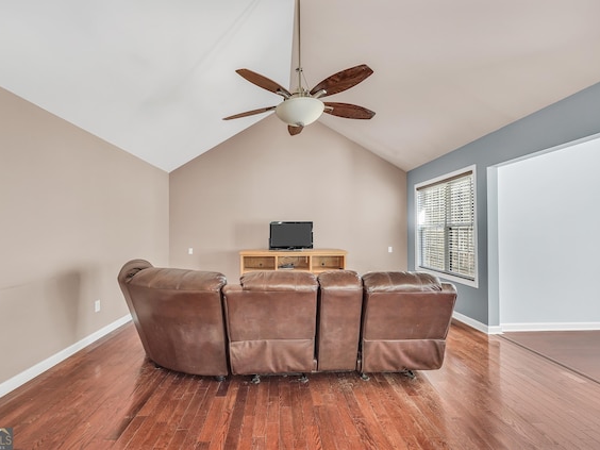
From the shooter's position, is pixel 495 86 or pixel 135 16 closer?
pixel 135 16

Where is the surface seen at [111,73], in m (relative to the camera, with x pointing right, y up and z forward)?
(-1.70, 1.35, 2.69)

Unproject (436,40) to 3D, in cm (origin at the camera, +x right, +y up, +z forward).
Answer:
(123, 167, 286)

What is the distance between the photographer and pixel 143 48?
8.62 feet

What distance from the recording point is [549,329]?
389 centimetres

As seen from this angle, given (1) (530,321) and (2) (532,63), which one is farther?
(1) (530,321)

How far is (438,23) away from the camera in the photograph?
2.67 m

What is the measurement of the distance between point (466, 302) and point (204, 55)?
4.38m

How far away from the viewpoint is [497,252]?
3802 millimetres

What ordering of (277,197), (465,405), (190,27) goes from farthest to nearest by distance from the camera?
1. (277,197)
2. (190,27)
3. (465,405)

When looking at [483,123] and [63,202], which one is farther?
[483,123]

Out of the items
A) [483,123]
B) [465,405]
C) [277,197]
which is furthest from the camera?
[277,197]

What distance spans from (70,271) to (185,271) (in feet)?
4.91

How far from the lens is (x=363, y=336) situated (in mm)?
2406

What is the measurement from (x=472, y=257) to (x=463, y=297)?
57 cm

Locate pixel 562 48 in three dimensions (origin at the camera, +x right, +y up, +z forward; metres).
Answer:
(2.01, 1.36, 2.47)

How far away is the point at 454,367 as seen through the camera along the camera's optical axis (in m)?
2.82

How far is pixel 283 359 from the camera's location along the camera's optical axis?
2361 mm

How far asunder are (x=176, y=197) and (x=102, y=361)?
338 cm

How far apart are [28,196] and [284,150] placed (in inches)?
161

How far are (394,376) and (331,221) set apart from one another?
3525mm

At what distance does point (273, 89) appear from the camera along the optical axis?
267cm

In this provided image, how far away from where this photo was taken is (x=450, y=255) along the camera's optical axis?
188 inches
